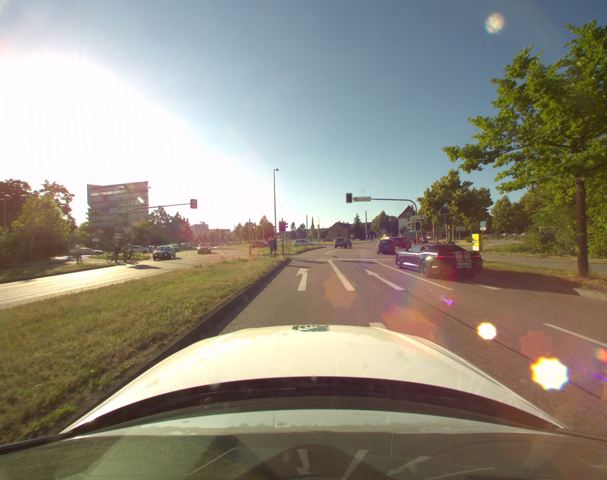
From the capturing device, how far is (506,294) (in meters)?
6.15

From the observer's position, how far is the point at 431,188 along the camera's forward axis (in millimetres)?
33945

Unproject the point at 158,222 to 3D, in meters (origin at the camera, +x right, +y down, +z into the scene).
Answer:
(-43.58, -4.75, 66.22)

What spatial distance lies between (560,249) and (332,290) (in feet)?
56.4

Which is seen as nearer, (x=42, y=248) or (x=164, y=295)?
(x=164, y=295)

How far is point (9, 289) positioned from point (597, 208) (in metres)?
25.4

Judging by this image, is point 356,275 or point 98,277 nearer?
point 356,275

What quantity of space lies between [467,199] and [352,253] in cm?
1842

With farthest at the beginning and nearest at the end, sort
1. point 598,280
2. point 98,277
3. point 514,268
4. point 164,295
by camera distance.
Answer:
point 98,277
point 514,268
point 598,280
point 164,295

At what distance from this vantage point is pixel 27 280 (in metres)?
12.5

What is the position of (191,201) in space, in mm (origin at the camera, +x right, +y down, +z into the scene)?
(-12139, -3841, 23786)

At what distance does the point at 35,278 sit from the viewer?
13.2m

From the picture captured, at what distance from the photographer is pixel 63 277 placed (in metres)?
13.1

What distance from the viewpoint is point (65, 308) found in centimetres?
450

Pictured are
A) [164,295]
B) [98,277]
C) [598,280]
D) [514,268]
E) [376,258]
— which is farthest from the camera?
[376,258]

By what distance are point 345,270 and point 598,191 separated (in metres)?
11.5

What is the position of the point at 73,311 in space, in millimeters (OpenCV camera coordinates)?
(-4465, 1366, 4327)

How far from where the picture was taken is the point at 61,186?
49.6 metres

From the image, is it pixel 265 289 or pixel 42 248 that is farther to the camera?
pixel 42 248

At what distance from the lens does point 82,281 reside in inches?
408

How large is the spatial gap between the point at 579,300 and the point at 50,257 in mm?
38639

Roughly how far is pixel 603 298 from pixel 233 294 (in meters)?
9.15

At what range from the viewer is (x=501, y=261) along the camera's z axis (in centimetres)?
1228
